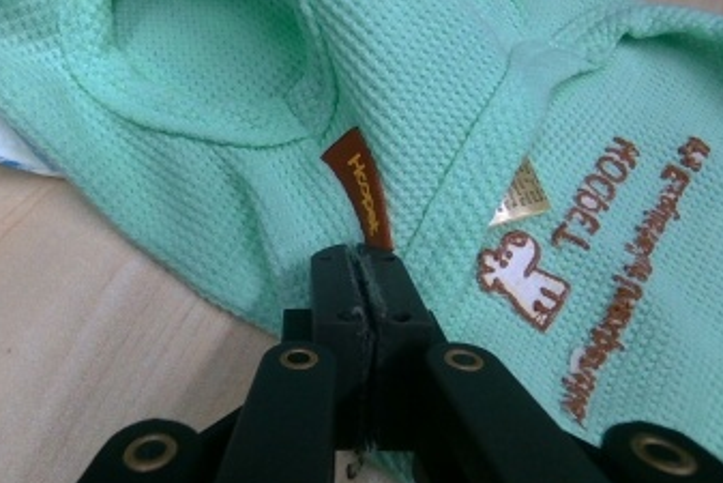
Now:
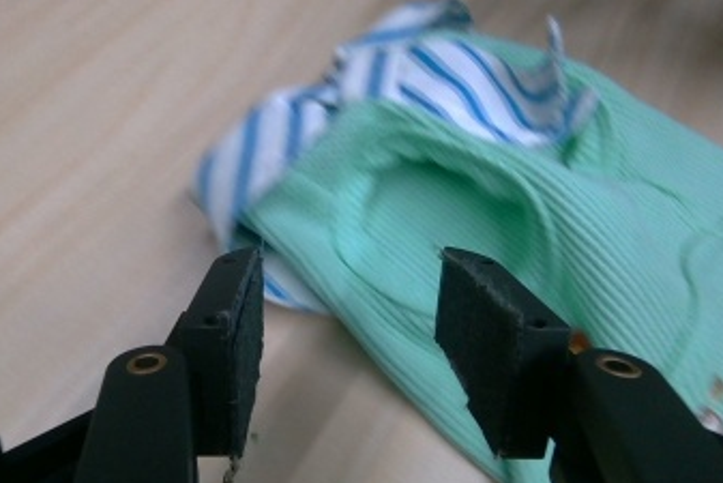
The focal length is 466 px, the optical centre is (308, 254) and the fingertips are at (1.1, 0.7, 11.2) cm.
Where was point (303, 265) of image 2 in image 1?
[16, 107]
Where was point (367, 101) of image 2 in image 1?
out of view
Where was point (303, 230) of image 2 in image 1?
[20, 56]
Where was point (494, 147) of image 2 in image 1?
out of view
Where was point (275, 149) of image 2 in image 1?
out of view
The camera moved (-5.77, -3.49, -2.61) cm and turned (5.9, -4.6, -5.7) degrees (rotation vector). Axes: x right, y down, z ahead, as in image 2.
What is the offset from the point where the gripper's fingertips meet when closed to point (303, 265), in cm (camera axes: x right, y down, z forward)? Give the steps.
Match in image 1: (16, 107)
Lens distortion: small
Corrected for the turn = (16, 107) rotated by (-5.9, 4.6, 5.7) degrees = (85, 139)
Parallax in x = 85 - 303 = -218 px
Pixels from centre = 85 - 308 = -223 px
Depth = (focal length × move right - pixels from centre × move ahead) / parallax = (466 × (-5.77) - (-223) × (-2.61)) / (-218) = (-2688.82 - 582.03) / (-218) = -3270.85 / (-218) = 15.0 cm
Right of the camera = (x - centre x) × depth / focal length = (303 - 308) × 15.0 / 466 = -0.2 cm
Down from the camera = (y - centre y) × depth / focal length = (265 - 254) × 15.0 / 466 = 0.4 cm
From the fingertips = (right, down, depth) - fingertips = (-0.2, 0.4, 15.0) - (1.1, 0.7, 11.2) = (-1.3, -0.3, 3.8) cm
If I closed now, would that point be between the fingertips? no
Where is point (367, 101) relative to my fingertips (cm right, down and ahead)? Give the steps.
Match in image 1: out of view, so can't triangulate
Depth by eye ≈ 15.0 cm
Right of the camera = (x - centre x) × depth / focal length = (367 - 308) × 15.0 / 466 = 1.9 cm
Down from the camera = (y - centre y) × depth / focal length = (101 - 254) × 15.0 / 466 = -4.9 cm
From the fingertips = (right, down, depth) - fingertips = (1.9, -4.9, 15.0) - (1.1, 0.7, 11.2) = (0.8, -5.6, 3.8) cm
If I closed now, would that point be between the fingertips? no
